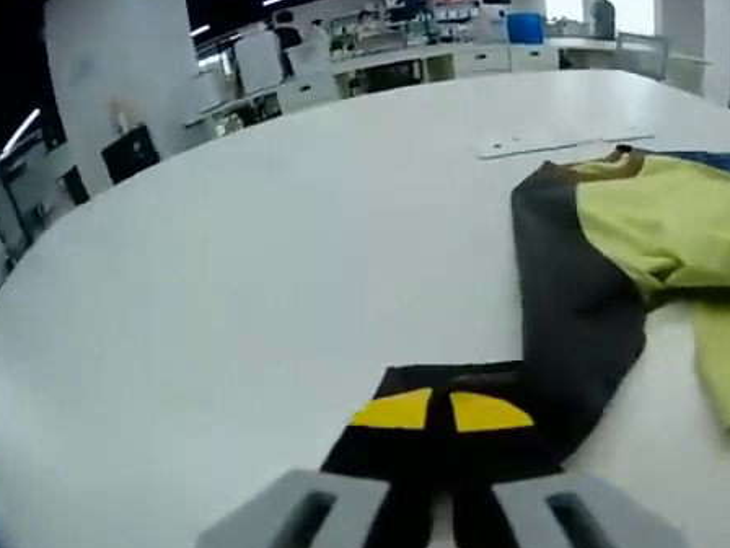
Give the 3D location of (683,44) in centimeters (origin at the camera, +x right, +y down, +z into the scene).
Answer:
(354.3, -267.3, 196.0)

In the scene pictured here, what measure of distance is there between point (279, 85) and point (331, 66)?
0.419 meters

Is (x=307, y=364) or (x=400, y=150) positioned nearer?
(x=307, y=364)

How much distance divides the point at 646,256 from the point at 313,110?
35.20 inches

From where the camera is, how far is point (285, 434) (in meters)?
0.173

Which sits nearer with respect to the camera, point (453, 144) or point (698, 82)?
point (453, 144)

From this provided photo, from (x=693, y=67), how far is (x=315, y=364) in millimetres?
4251

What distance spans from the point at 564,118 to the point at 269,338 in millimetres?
524

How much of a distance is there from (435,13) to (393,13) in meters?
0.776

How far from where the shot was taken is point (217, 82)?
1.986 m

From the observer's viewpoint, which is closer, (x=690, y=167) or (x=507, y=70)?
(x=690, y=167)

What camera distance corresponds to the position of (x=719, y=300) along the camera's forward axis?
130mm

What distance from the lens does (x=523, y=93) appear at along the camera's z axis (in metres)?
0.595

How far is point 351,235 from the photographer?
1.013 ft

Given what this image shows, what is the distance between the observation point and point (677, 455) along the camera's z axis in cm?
9.2

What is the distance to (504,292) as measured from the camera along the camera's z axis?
0.208m

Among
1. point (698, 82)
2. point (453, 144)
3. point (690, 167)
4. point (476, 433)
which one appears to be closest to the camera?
point (476, 433)

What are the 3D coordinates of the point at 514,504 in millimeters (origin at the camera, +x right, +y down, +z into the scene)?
(27, 48, 53)

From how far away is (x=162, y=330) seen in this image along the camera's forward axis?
274 mm

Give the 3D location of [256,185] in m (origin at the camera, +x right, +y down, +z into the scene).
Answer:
(-0.166, -0.128, 0.486)

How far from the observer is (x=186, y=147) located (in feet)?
7.541

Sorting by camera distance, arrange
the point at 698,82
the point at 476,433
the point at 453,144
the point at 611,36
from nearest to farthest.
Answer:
the point at 476,433, the point at 453,144, the point at 698,82, the point at 611,36

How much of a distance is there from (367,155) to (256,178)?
0.185m
